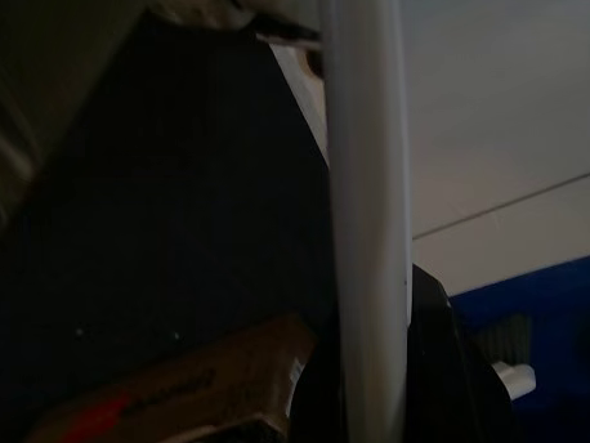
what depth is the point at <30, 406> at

0.921 m, roughly.

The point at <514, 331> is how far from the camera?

Its depth is about 0.705 m.

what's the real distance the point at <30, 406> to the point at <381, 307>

I'd say 1.014 m.

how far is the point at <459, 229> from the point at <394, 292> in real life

roughly 0.654 m

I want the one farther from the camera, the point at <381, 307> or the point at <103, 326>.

My answer is the point at <103, 326>.

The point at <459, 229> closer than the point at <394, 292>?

No

